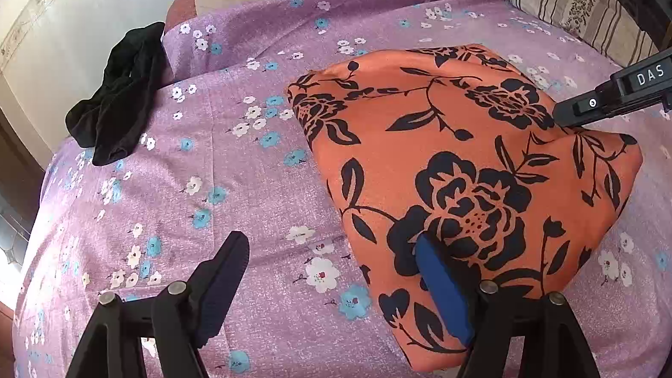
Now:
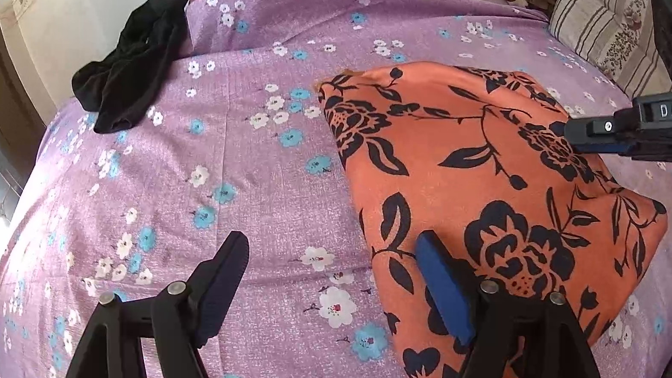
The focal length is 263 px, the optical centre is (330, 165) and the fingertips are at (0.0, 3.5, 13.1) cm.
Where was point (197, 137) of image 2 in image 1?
[188, 153]
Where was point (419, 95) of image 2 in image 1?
[374, 80]
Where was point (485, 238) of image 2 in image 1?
[434, 184]
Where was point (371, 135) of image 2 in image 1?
[330, 118]
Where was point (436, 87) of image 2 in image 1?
[390, 71]
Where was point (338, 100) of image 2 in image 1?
[303, 96]
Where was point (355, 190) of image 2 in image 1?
[320, 166]
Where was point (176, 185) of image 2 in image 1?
[174, 196]
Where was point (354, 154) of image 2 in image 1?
[316, 137]
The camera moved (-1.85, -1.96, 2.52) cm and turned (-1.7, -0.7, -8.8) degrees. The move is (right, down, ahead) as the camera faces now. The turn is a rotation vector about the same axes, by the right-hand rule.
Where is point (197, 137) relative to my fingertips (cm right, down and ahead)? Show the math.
In image 1: (188, 153)
Lens distortion: too large to triangulate
Estimated depth ≈ 27.5 cm
Right of the camera ≈ -15.3 cm
Down from the camera ≈ -3.3 cm
Offset = (right, down, depth) − fingertips = (-15.3, -3.3, 27.5) − (0.0, 3.5, 13.1) = (-15.3, -6.8, 14.4) cm
Between the fingers? no
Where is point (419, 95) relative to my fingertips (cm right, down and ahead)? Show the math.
In image 1: (374, 80)
Lens distortion: too large to triangulate
Estimated depth ≈ 20.0 cm
Right of the camera ≈ 7.3 cm
Down from the camera ≈ -5.7 cm
Offset = (right, down, depth) − fingertips = (7.3, -5.7, 20.0) − (0.0, 3.5, 13.1) = (7.3, -9.2, 6.9) cm
Between the fingers? no
